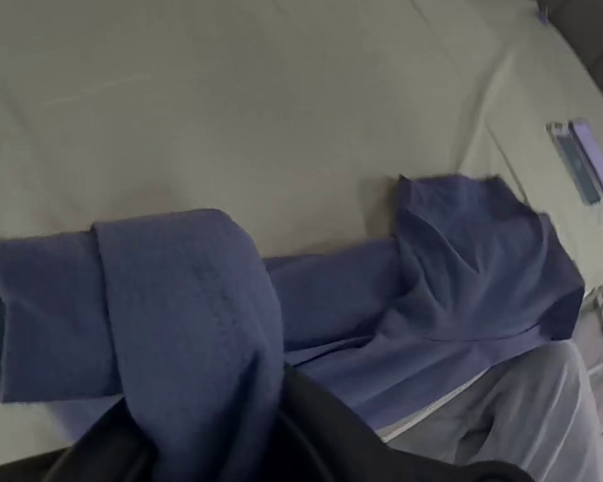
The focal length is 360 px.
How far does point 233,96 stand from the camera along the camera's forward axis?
11.46 inches

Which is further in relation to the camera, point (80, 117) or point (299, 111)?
point (299, 111)

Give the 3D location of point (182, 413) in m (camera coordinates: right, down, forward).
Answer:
(-0.027, 0.043, 0.078)

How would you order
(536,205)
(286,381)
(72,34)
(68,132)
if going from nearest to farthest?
(286,381) < (68,132) < (72,34) < (536,205)

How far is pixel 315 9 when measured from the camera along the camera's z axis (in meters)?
0.369

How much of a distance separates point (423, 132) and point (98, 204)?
1.015 ft

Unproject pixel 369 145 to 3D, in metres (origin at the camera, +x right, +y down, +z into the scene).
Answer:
(0.064, -0.085, 0.316)

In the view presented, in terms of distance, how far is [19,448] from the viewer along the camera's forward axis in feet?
0.521

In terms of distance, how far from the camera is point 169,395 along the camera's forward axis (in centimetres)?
7.7

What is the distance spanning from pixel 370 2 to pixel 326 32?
0.119m

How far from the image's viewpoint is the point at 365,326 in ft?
0.787

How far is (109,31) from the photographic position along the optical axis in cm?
27.7

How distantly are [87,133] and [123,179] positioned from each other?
55 mm

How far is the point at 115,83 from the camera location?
0.261 m

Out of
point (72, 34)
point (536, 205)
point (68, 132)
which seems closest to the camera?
point (68, 132)

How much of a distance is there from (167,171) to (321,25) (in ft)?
0.845

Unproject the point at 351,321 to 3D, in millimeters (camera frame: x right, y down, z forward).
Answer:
(34, 54, 238)

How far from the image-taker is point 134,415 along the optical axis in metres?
0.073

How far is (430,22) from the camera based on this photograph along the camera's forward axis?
17.06 inches

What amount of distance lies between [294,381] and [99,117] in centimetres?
26.4

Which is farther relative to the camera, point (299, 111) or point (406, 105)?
point (406, 105)

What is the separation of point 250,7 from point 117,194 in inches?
10.56
